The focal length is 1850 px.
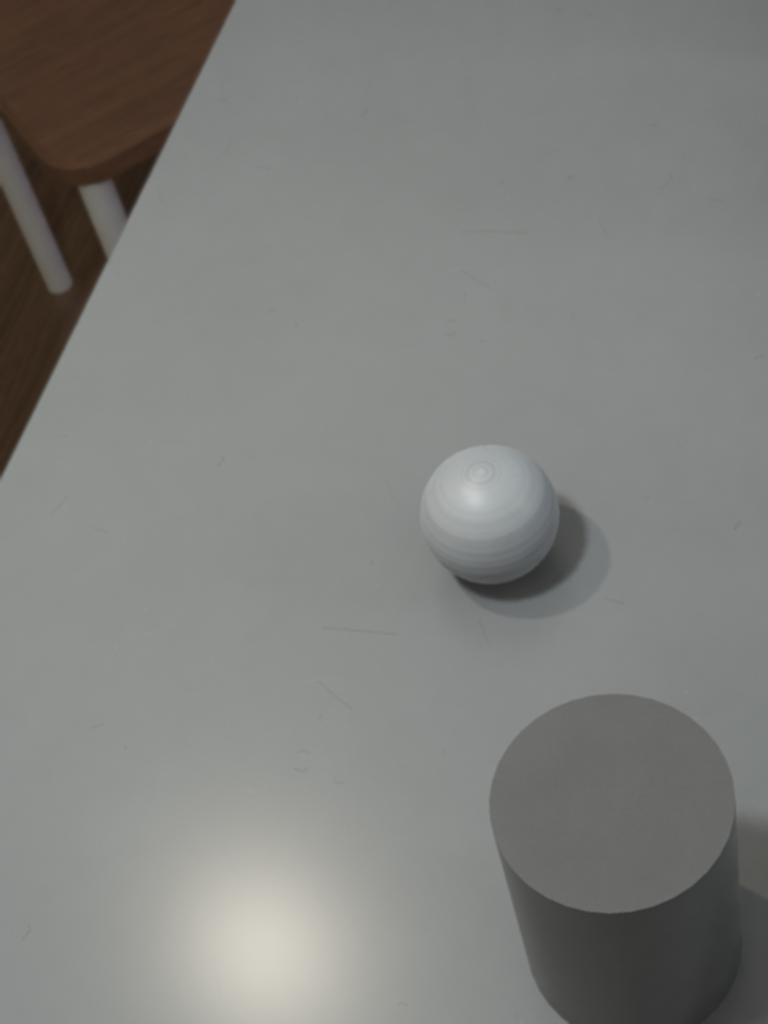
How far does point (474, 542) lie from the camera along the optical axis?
1.808 ft

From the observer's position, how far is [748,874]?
0.51m

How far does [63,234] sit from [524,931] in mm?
1761

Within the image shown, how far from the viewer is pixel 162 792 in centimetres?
55.6

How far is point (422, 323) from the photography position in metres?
0.65

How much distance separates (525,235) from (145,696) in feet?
0.73

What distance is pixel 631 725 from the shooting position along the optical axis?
44.9cm

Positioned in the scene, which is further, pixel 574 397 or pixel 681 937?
pixel 574 397

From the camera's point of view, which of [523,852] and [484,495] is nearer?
[523,852]

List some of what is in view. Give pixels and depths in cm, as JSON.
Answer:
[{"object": "ball", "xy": [489, 514], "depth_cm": 54.9}]

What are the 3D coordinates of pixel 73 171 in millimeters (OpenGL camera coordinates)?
(-250, 275, -1492)

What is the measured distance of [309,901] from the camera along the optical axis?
1.725 ft

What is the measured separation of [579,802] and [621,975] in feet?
0.15

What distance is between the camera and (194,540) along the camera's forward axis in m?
0.61

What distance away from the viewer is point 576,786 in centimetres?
44.2

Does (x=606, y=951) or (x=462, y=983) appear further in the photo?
(x=462, y=983)

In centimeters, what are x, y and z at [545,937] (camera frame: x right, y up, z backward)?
(3.9, -10.3, -45.0)

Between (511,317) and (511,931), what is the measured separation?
22.9cm
